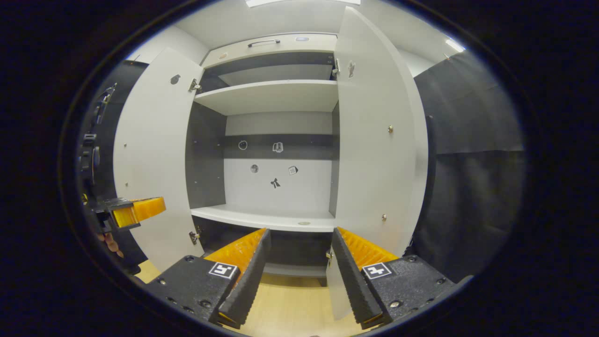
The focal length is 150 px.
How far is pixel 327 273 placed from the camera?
1.130 ft

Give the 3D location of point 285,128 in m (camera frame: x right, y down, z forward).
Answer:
(-0.062, -0.197, 0.578)

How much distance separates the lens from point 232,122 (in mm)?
602

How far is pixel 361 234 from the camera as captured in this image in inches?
6.58

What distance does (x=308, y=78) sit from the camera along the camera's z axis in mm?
476

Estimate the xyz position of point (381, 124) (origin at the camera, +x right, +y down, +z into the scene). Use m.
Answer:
(0.082, -0.055, 0.130)

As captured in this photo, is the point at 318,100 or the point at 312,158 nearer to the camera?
the point at 318,100

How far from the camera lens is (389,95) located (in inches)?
4.05

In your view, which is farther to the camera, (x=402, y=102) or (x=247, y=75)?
(x=247, y=75)

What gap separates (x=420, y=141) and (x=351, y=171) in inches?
6.47

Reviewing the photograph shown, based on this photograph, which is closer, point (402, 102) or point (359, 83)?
point (402, 102)

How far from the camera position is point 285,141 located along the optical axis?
1.916ft

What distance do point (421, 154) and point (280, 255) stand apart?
21.01 inches

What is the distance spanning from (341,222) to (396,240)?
19.7cm

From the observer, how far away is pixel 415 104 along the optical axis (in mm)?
76

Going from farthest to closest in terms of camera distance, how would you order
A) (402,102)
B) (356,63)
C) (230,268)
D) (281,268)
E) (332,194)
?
(332,194), (281,268), (356,63), (402,102), (230,268)

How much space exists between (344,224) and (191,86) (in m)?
0.64

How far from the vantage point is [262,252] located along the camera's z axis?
110 millimetres

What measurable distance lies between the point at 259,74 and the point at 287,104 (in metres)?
0.19

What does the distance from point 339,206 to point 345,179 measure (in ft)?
0.26

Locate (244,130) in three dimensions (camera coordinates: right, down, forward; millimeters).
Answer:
(-242, -207, 598)

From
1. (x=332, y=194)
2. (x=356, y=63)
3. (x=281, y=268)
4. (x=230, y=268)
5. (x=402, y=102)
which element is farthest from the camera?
(x=332, y=194)

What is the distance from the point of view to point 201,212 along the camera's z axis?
1.287 ft
